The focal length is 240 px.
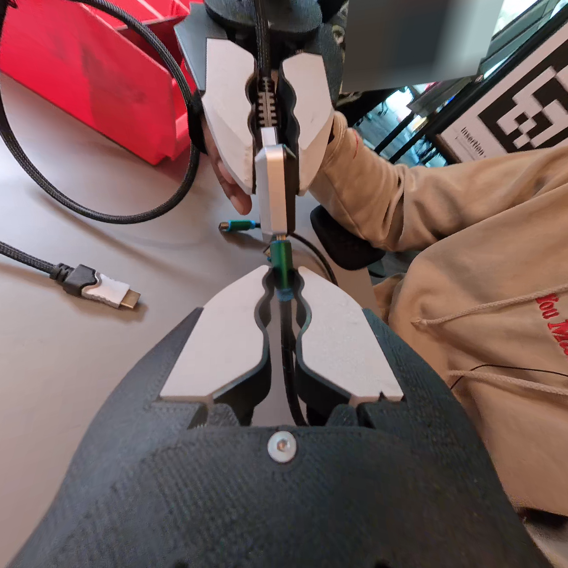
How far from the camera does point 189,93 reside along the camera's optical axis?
0.167 m

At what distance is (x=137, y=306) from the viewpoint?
0.653 feet

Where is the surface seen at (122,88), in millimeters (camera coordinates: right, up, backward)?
(-139, 168, -205)

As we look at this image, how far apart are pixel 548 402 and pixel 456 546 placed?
1.098ft

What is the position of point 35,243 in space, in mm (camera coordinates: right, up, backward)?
(-187, 30, -179)

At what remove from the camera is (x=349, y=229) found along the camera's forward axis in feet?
1.311

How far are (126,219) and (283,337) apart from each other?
0.169m

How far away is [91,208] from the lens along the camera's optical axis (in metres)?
0.212

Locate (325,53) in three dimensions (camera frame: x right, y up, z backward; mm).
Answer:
(26, 144, -149)

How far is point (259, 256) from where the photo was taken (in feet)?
0.975

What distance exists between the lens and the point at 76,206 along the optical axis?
7.57 inches

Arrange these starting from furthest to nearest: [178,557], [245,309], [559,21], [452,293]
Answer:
[559,21]
[452,293]
[245,309]
[178,557]

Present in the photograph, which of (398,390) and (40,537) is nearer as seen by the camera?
(40,537)

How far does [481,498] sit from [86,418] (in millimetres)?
203

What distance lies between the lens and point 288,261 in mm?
127

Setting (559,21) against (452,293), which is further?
(559,21)

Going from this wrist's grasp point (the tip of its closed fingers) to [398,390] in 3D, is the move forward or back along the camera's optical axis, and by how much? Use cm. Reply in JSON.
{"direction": "back", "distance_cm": 7.9}

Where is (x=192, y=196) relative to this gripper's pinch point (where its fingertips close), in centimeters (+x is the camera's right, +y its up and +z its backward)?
(-10.7, 9.3, -13.5)

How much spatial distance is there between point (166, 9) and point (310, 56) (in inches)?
12.31

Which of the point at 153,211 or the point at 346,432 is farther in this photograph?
the point at 153,211

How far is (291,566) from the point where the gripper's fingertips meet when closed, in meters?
0.120

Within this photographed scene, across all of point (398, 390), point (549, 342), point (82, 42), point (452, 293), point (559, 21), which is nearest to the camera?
point (398, 390)

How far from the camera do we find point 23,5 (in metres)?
0.174

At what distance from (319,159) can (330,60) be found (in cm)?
7.1

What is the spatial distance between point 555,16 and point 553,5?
0.174m

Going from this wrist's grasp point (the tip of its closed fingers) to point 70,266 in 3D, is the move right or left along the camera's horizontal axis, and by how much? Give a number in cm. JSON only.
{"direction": "left", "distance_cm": 15.8}

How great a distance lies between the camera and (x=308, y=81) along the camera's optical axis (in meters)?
0.139
